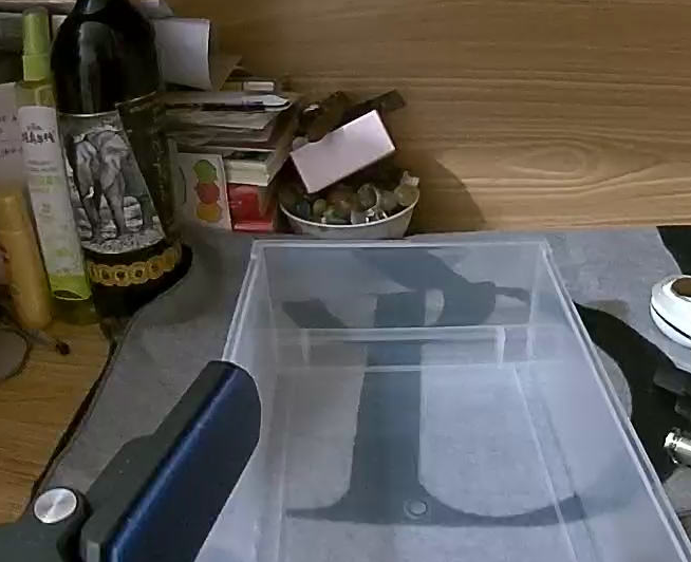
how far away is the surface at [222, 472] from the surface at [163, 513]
Between the surface at [163, 513] and the surface at [222, 472], the distance is 1.8 cm.

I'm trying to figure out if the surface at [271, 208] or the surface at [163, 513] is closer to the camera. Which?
Of the surface at [163, 513] and the surface at [271, 208], the one nearer the lens is the surface at [163, 513].

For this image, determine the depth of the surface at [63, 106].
Along the camera's viewing axis, the surface at [63, 106] is 34.8 cm out.

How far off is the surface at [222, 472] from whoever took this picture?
The z-distance from the camera to the surface at [222, 472] is 10.1 cm.

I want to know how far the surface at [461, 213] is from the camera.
By my estimate, the surface at [461, 213] is 56.4 cm from the camera.

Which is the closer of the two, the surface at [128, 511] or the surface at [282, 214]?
Between the surface at [128, 511] and the surface at [282, 214], the lens is nearest to the surface at [128, 511].

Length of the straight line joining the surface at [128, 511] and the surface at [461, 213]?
distance from the surface at [128, 511] to the surface at [461, 213] is roughly 50.9 cm

